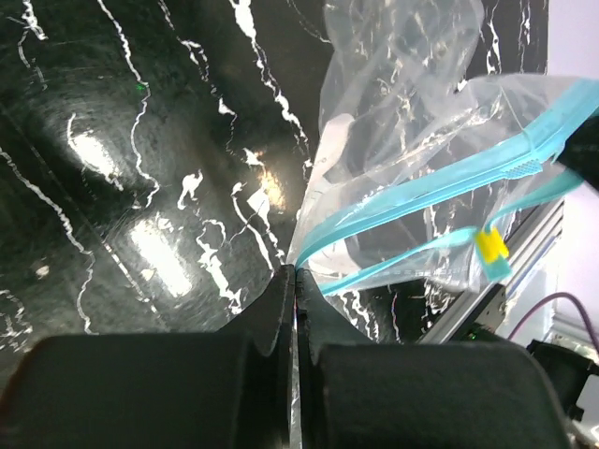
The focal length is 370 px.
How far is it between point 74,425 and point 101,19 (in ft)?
0.612

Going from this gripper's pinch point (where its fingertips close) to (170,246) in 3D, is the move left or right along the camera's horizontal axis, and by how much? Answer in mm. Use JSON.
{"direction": "left", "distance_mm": 72}

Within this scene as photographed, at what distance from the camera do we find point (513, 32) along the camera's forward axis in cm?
37.7

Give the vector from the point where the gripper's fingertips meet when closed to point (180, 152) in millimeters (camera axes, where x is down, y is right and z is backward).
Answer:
(-60, -64, -49)

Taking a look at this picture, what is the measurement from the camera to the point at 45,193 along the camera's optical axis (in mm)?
165

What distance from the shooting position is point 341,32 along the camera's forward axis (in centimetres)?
24.4

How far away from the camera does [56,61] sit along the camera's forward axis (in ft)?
0.512

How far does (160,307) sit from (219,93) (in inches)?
5.02

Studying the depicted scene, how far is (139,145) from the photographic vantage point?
0.184 meters

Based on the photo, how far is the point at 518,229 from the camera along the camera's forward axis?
519 mm

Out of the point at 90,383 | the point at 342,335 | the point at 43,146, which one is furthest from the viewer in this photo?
the point at 43,146

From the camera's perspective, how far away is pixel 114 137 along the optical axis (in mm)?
177

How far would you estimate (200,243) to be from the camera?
0.717 ft

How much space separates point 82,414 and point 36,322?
185mm

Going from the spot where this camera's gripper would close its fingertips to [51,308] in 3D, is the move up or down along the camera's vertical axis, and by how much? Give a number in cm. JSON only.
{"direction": "down", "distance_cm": 2.0}

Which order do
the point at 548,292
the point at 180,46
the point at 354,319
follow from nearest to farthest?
the point at 180,46, the point at 354,319, the point at 548,292

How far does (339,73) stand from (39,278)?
0.705 ft

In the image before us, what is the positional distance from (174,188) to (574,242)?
0.700 m

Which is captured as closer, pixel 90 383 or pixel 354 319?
pixel 90 383

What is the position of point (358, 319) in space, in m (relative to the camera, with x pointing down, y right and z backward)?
(0.084, 0.053, -0.333)

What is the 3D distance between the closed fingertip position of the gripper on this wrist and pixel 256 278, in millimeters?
106

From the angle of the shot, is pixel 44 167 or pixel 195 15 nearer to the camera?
pixel 44 167

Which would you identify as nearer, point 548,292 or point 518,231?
point 518,231

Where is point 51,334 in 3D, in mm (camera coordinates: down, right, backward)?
(53, -125, -180)

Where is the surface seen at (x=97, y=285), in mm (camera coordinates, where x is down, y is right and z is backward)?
(30, -106, -188)

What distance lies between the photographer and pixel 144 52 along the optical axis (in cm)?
17.6

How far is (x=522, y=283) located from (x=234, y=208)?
532 mm
